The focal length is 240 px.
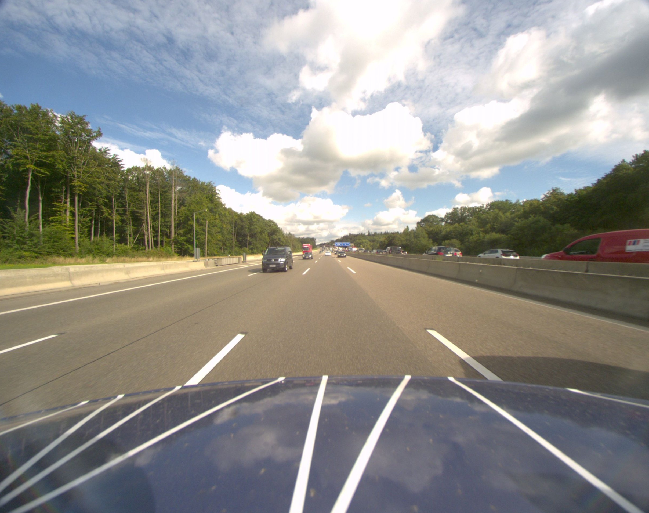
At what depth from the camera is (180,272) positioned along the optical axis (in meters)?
21.2

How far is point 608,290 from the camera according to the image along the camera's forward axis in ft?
8.77

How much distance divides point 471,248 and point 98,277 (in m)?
65.6

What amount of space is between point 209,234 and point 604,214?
8383 cm

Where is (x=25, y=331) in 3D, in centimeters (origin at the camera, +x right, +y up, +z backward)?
(-701, -174, -580)

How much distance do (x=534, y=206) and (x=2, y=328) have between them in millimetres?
71027

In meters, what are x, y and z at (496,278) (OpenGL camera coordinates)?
(6.37, -0.81, -9.01)

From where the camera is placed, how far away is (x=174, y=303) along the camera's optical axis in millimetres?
8450

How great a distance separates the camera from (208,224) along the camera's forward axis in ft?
223

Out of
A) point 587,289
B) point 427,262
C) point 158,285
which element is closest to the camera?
point 587,289

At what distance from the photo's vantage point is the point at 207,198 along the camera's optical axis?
79136mm

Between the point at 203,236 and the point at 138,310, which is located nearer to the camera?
the point at 138,310

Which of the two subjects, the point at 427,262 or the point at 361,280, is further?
the point at 427,262

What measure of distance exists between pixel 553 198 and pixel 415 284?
55959 mm

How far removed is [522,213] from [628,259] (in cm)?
7234

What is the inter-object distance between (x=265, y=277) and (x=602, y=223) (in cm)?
6235

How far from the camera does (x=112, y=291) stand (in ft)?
38.7

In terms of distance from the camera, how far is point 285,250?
19.4 m

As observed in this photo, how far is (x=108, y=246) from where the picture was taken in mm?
39868

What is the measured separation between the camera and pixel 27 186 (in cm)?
4891

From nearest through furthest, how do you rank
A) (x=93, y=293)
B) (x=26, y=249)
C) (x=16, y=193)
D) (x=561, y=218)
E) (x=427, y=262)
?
(x=93, y=293)
(x=427, y=262)
(x=26, y=249)
(x=561, y=218)
(x=16, y=193)

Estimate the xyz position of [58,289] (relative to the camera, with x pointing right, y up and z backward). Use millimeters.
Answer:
(-12588, -1580, -11655)

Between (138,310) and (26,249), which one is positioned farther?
(26,249)
